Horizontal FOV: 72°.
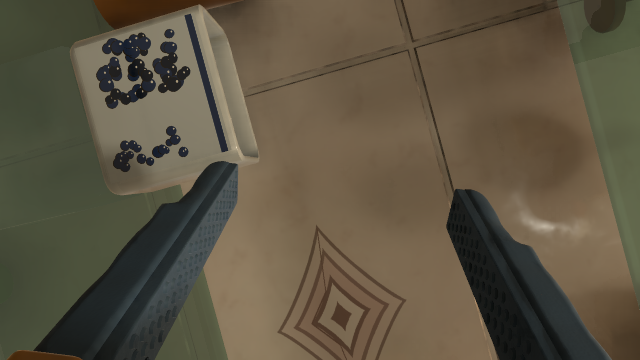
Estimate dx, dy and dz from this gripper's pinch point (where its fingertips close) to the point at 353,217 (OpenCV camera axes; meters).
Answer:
(0.014, 0.020, 0.135)

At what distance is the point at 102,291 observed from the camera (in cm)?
9.2

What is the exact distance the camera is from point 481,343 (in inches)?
11.81

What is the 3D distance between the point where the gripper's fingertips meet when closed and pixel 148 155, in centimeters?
9.9

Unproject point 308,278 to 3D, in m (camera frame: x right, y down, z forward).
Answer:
(-0.008, 0.068, 0.305)

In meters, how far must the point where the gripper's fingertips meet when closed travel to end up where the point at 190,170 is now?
0.082

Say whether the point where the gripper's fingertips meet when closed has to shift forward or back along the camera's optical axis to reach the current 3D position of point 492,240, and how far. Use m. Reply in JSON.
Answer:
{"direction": "back", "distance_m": 0.038}

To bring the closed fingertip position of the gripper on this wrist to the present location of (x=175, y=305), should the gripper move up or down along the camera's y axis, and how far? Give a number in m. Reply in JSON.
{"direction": "down", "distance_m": 0.025}

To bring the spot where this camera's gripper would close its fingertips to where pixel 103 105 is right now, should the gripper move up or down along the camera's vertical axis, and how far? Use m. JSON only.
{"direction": "up", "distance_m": 0.041}

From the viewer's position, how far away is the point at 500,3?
0.294 meters

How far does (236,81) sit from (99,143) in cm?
8.1

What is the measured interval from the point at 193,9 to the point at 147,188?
89 mm

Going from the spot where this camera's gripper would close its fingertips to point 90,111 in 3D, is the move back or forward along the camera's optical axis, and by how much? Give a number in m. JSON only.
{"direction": "forward", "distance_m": 0.040}

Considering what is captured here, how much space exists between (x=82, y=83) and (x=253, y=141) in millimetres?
89

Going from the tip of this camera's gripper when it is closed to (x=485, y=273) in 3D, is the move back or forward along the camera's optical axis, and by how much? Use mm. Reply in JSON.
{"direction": "back", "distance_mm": 45}

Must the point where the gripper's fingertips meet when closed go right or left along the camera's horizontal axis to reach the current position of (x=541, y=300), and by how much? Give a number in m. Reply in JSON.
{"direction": "right", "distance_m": 0.043}

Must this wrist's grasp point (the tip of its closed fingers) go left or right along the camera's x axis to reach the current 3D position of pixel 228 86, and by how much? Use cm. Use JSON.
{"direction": "left", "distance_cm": 6.1}

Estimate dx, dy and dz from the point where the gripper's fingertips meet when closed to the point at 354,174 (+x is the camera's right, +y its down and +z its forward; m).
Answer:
(0.015, -0.010, 0.135)

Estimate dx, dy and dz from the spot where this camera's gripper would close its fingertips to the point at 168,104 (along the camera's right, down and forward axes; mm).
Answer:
(-80, -41, 38)

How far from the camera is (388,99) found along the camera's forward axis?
0.300m
